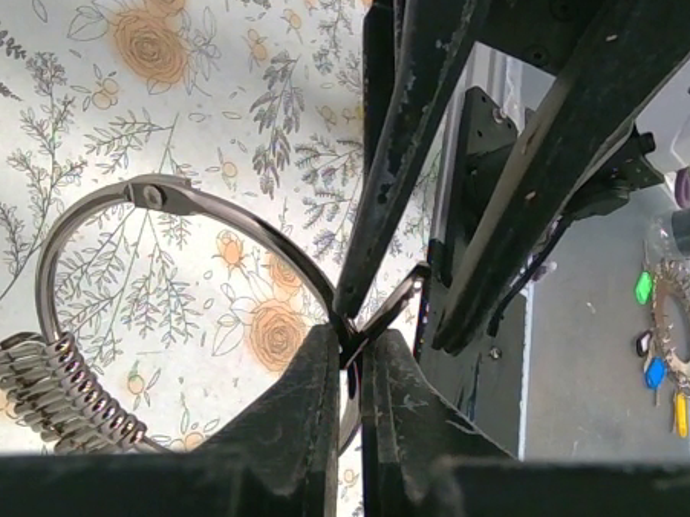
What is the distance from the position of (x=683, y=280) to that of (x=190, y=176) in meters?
0.708

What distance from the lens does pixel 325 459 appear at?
7.5 cm

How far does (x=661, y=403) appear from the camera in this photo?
0.703 metres

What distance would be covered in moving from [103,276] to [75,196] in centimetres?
3.9

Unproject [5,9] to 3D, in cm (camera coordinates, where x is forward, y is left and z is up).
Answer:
(30.8, 15.7, 11.5)

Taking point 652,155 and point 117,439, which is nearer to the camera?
point 117,439

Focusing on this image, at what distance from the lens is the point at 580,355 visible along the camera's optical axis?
60.1cm

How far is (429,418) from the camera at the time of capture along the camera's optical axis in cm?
8.8

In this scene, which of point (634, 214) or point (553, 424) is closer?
point (553, 424)

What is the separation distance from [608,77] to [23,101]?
0.915 ft

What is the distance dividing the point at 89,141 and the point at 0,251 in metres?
0.071

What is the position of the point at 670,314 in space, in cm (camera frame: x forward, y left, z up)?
(77.7, -39.4, -6.8)

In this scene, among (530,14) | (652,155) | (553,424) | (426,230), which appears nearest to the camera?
(530,14)

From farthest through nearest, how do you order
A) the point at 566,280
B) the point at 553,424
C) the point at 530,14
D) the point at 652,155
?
the point at 566,280, the point at 553,424, the point at 652,155, the point at 530,14

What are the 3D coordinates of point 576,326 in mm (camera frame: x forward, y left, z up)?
(609, -217, -64)

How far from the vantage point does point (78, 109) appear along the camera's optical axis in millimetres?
321

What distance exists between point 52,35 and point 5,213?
9.5 centimetres

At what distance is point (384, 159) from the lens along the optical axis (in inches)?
4.26

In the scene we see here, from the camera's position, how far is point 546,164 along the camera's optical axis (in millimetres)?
105

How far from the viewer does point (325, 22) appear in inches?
18.41

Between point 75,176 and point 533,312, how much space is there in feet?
1.285

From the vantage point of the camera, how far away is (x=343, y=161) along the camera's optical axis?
17.47 inches

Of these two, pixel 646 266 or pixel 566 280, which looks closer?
pixel 566 280
